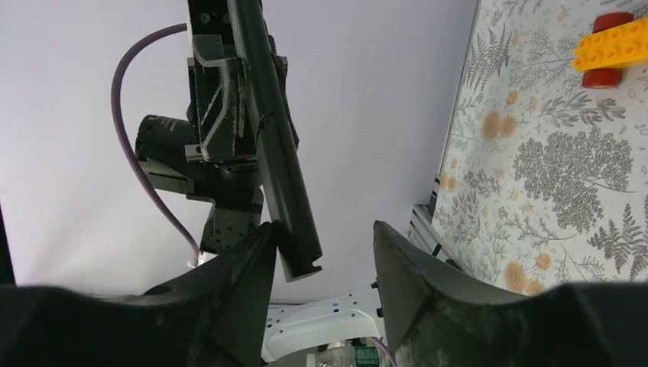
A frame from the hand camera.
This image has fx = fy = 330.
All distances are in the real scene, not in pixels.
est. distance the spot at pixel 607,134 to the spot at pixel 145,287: 92.3 cm
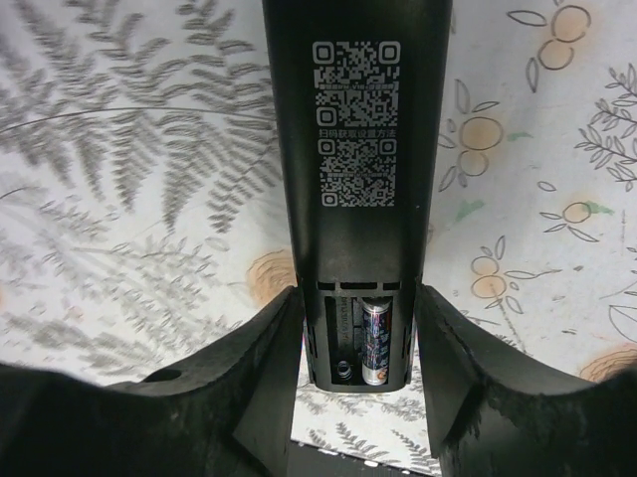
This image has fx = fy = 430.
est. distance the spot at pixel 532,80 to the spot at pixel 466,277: 7.4 cm
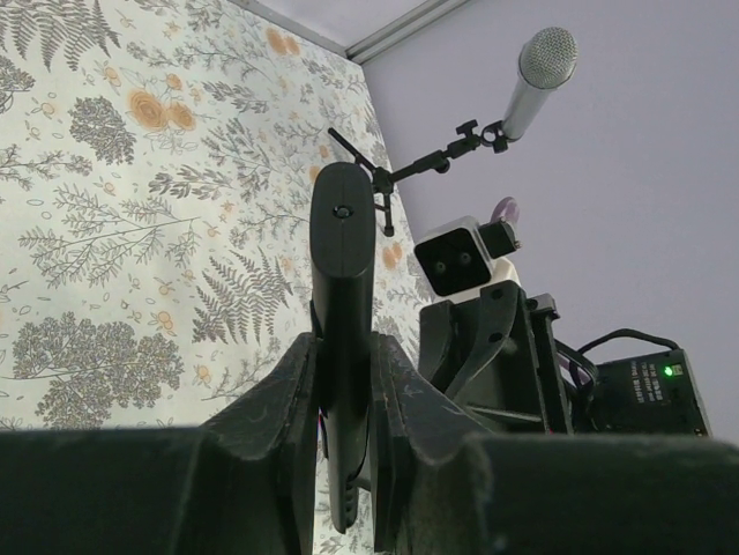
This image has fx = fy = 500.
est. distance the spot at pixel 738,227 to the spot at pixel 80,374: 79.7 cm
